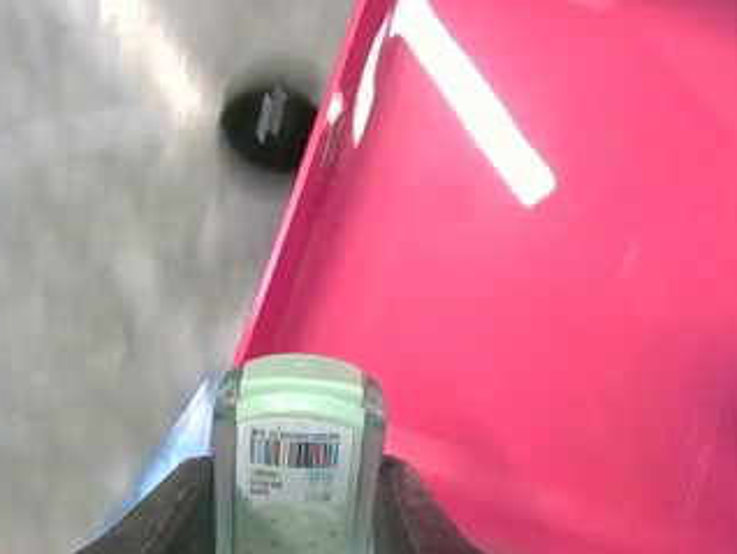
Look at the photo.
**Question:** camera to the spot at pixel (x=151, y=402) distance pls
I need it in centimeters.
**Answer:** 29.0 centimeters or so.

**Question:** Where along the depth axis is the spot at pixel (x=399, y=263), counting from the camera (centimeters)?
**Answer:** Roughly 25.1 centimeters.

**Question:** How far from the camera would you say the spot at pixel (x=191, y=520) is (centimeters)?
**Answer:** Its depth is about 11.3 centimeters.

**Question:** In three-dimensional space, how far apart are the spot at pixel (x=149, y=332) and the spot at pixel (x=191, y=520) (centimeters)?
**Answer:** They're about 18.5 centimeters apart.

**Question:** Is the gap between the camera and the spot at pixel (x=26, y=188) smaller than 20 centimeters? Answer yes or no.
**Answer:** no

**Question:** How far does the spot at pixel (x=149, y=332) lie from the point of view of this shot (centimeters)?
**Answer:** It's 29.1 centimeters away.

